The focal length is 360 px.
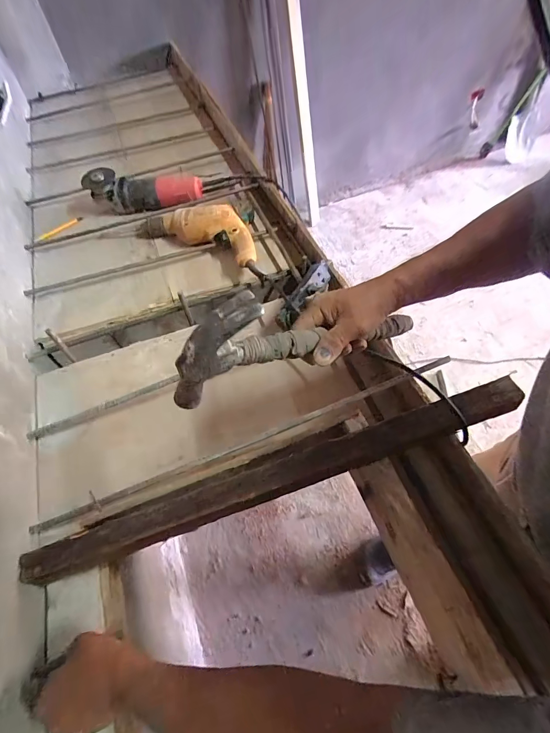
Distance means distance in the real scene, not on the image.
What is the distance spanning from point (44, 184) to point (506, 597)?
127.2cm

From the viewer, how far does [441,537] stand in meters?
0.46

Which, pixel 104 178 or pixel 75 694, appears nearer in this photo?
pixel 75 694

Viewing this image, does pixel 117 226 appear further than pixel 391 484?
Yes

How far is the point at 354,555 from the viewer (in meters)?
1.15

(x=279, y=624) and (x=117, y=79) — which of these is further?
(x=117, y=79)

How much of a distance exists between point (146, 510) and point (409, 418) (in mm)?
360

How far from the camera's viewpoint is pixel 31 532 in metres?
0.48

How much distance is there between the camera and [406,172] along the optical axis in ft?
8.15

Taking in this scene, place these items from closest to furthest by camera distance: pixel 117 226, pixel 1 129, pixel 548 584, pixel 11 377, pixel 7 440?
pixel 548 584 < pixel 7 440 < pixel 11 377 < pixel 117 226 < pixel 1 129

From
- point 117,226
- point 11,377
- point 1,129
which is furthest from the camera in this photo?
point 1,129

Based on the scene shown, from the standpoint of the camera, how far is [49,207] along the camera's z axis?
969mm

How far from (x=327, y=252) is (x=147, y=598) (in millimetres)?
1744

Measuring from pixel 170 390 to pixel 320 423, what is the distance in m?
0.26

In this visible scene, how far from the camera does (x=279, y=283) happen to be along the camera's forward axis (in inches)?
30.56

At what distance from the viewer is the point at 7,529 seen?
45.1cm

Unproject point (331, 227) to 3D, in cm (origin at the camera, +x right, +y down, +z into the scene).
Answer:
(32.7, -79.7, 208.8)

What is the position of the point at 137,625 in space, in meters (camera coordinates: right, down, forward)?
(-0.334, 0.631, 0.854)

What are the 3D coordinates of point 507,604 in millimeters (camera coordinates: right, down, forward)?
(271, 279, 412)

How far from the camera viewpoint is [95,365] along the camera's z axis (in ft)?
2.16

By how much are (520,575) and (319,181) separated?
2.26 metres

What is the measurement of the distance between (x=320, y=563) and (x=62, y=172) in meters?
1.39

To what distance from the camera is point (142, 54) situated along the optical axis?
141.4 cm
